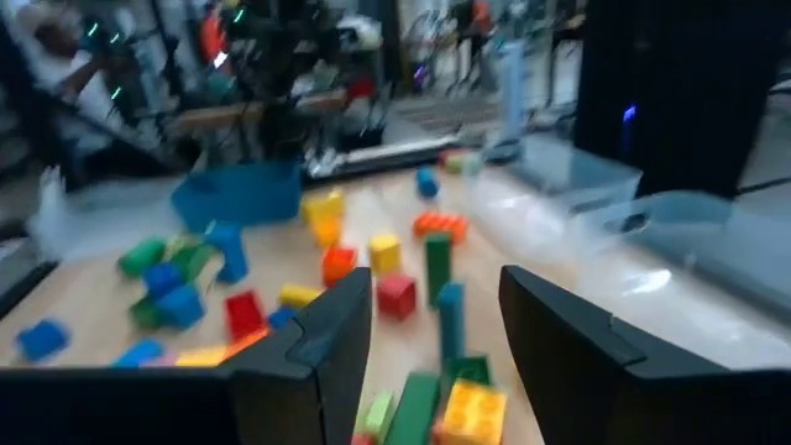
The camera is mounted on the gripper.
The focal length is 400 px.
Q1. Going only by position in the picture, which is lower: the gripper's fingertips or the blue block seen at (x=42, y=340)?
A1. In the picture, the blue block seen at (x=42, y=340) appears lower than the gripper's fingertips.

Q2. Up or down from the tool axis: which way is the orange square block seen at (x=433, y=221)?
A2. To aim directly at the orange square block seen at (x=433, y=221), the end effector must shift, in its own frame, down.

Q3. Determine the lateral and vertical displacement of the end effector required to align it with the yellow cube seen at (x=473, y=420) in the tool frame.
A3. Jog 33mm right and 131mm down.

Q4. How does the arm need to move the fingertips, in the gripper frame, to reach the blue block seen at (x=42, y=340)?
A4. Go 348mm left, 181mm down and 217mm forward.

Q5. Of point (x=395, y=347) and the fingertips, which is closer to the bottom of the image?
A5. Point (x=395, y=347) is nearer the bottom of the image than the fingertips.

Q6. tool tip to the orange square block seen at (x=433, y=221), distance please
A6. About 415mm from the orange square block seen at (x=433, y=221).

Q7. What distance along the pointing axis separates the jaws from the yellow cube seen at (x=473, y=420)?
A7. 80mm forward.

